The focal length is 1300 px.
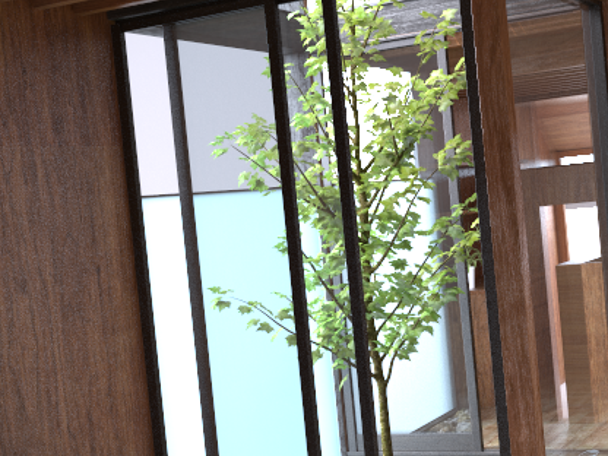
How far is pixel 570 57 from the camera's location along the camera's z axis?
20.2ft

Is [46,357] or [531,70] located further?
[531,70]

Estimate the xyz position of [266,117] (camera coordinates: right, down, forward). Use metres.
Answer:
(-0.15, -0.44, 5.24)

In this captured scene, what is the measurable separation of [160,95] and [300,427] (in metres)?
1.50

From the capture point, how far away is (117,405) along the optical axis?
209 inches

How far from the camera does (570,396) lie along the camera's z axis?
5674mm

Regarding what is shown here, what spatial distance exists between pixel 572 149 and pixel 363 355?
1564 millimetres

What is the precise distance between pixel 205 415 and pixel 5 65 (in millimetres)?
1693

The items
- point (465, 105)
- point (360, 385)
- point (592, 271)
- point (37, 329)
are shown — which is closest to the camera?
point (37, 329)

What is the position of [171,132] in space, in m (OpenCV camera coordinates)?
(-0.56, -0.40, 5.43)

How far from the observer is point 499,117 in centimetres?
482

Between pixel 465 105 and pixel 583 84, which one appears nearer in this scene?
pixel 583 84

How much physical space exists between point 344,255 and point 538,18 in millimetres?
1376

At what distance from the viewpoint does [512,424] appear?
16.0ft

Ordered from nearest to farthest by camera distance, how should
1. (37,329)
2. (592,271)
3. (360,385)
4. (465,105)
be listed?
(37,329) < (360,385) < (592,271) < (465,105)

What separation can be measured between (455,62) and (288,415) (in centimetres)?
372

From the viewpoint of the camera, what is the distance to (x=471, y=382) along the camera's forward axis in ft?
23.3

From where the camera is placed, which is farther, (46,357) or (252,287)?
(252,287)

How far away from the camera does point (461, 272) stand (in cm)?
710

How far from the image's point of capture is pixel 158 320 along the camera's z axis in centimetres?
550

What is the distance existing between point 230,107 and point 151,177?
0.47m

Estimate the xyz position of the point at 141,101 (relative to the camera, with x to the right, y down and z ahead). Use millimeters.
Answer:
(-691, -536, 5478)

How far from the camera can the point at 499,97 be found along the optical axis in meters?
4.82
